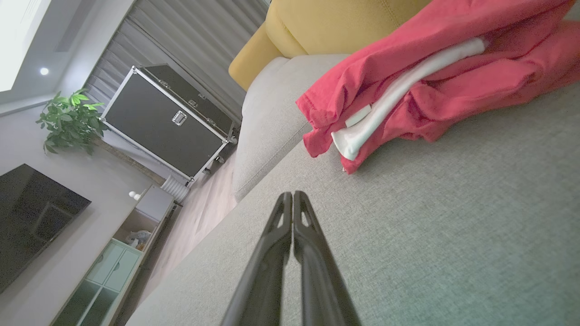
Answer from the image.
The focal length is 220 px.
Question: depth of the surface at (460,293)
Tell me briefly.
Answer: The estimated depth of the surface at (460,293) from the camera is 4.6 inches.

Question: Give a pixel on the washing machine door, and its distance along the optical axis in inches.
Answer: This photo doesn't show any washing machine door.

